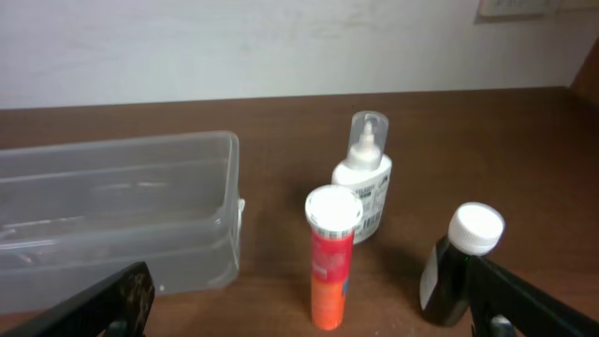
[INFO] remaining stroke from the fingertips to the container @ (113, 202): 23 cm
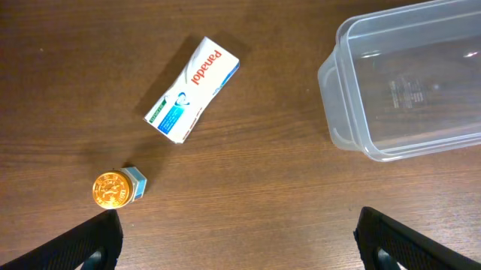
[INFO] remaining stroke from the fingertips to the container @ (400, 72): 25 cm
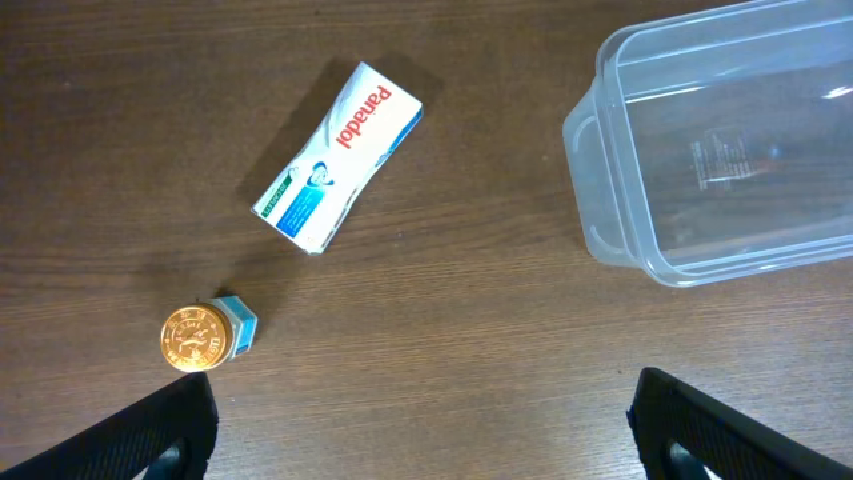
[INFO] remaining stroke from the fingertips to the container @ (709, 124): 25 cm
